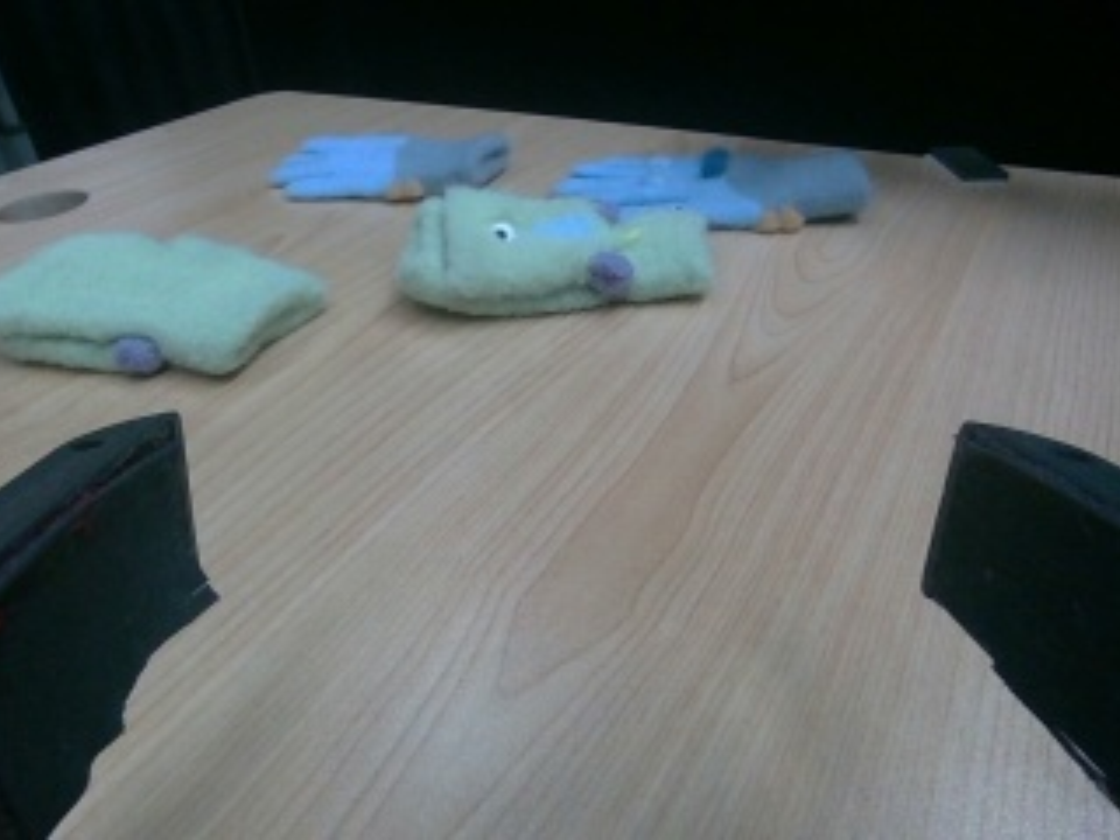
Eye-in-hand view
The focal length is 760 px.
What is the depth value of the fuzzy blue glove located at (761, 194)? around 32.5 cm
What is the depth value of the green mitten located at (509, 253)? around 27.0 cm
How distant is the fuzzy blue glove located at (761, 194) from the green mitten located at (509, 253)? around 12.8 cm
